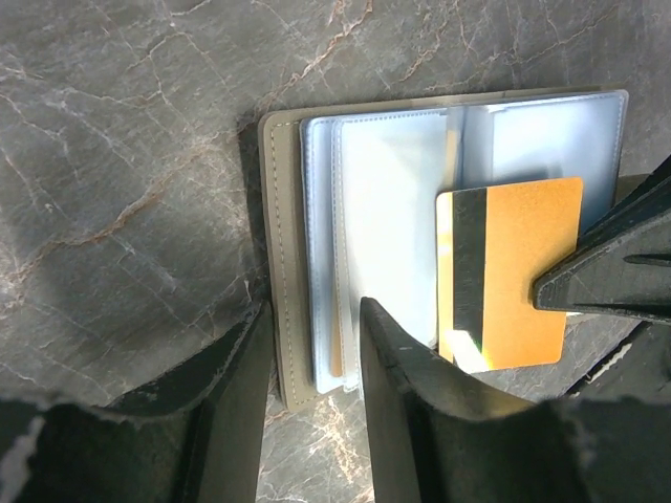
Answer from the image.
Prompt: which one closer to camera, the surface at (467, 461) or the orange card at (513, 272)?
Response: the surface at (467, 461)

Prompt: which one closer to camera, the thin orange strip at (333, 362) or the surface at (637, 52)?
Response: the thin orange strip at (333, 362)

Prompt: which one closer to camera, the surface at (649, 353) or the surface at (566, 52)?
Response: the surface at (566, 52)

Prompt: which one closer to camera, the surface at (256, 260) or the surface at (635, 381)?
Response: the surface at (256, 260)

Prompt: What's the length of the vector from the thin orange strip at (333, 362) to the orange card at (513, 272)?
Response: 3.1 inches

